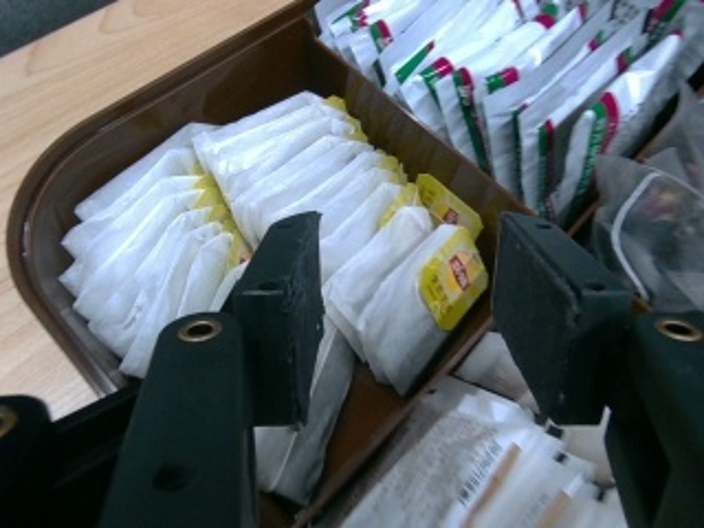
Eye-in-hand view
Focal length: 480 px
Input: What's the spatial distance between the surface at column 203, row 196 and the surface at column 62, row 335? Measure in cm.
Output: 6.7
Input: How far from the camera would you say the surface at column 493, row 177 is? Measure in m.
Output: 0.174
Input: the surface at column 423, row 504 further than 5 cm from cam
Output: yes
